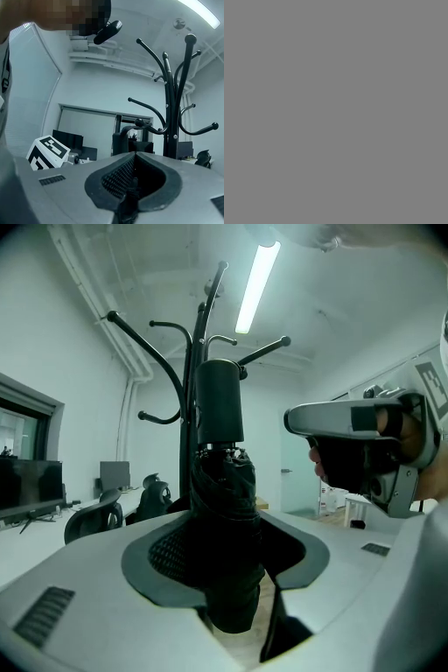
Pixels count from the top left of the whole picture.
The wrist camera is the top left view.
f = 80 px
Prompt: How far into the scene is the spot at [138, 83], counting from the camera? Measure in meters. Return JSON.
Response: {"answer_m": 2.0}

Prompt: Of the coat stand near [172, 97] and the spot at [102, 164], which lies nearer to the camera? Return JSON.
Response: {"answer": "spot at [102, 164]"}

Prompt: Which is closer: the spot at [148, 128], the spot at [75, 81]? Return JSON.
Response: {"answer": "spot at [148, 128]"}

